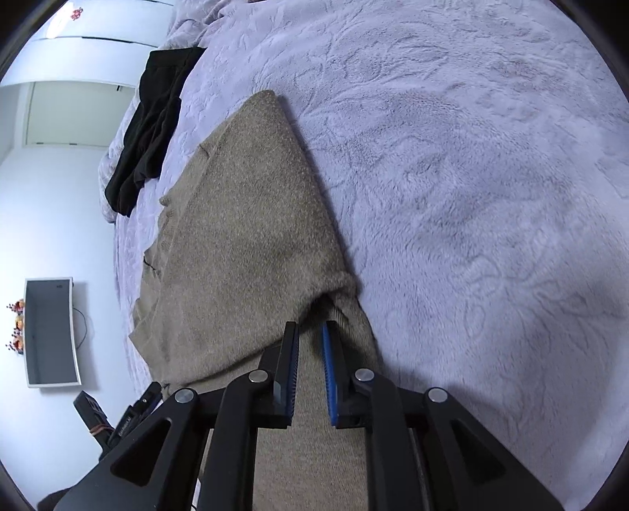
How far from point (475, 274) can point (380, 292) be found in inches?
1.59

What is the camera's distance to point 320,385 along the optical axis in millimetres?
118

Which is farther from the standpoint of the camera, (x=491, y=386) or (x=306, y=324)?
(x=306, y=324)

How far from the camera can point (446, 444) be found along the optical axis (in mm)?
44

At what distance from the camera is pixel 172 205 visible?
236 millimetres

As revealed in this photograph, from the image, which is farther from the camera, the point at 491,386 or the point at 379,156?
the point at 379,156

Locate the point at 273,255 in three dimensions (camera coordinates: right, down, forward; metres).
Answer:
(-0.019, -0.007, 0.129)

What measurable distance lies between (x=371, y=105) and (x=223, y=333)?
173mm

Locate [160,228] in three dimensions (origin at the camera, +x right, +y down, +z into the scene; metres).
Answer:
(-0.191, -0.051, 0.268)

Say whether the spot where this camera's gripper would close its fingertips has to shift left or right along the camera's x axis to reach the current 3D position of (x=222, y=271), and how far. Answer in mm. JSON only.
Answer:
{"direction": "left", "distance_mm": 61}

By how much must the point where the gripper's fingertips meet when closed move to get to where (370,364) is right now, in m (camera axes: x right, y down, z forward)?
(0.026, 0.006, -0.031)

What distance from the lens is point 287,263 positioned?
12.4cm

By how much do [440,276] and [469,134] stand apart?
0.059 meters

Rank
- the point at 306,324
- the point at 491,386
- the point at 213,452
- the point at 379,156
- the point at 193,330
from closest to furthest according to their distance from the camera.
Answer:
the point at 213,452 < the point at 491,386 < the point at 379,156 < the point at 306,324 < the point at 193,330

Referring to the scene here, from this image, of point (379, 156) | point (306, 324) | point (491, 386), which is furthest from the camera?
point (306, 324)

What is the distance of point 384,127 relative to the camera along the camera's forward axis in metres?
0.095

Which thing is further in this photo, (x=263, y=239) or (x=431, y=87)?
(x=263, y=239)

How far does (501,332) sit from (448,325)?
22mm

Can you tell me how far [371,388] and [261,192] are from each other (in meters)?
0.116

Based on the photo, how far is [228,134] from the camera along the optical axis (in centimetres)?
15.6

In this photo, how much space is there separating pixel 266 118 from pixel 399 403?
0.543ft

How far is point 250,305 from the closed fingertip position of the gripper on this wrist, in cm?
4.2

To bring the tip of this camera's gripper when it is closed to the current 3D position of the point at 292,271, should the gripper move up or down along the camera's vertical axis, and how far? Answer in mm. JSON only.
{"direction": "up", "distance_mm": 35}

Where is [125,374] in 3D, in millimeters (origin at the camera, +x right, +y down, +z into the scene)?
(-982, 572, 929)

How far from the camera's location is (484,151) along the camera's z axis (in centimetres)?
6.7

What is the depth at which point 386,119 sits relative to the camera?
93mm

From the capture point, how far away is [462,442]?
47mm
